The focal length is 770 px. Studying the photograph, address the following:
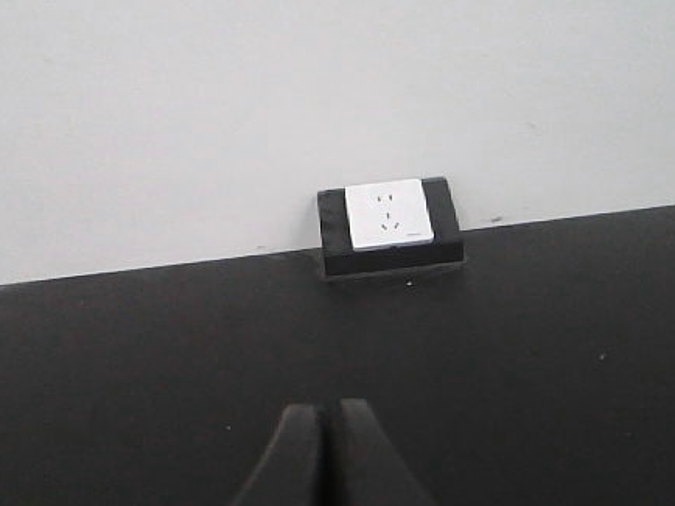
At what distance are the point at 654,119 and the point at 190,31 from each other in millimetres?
505

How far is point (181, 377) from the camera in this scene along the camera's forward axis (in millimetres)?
635

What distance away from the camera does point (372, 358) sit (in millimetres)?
631

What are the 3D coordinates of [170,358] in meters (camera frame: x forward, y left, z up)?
(0.666, 0.146, -0.093)

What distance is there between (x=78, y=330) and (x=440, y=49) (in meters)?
0.465

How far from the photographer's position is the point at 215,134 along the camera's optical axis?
82.5 centimetres

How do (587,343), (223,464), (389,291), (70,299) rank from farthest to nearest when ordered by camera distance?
1. (70,299)
2. (389,291)
3. (587,343)
4. (223,464)

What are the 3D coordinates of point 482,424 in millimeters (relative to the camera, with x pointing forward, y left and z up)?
(530, -100, -118)

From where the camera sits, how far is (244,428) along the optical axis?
55.5 cm

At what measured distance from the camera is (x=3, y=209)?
84.0cm

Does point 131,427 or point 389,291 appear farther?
point 389,291

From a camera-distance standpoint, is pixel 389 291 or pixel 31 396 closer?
pixel 31 396

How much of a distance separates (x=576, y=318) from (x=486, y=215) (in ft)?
0.797

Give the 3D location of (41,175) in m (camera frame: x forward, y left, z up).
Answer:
(0.829, 0.321, 0.084)

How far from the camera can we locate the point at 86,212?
0.848 meters

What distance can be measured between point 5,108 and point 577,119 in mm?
609

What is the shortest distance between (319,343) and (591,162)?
0.400 meters

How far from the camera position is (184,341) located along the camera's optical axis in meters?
0.692

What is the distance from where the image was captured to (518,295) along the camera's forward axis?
28.02 inches

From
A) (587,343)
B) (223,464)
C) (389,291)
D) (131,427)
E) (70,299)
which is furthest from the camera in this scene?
(70,299)

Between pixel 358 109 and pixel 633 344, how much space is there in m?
0.376

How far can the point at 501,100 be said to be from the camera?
2.721ft

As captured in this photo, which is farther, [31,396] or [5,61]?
[5,61]
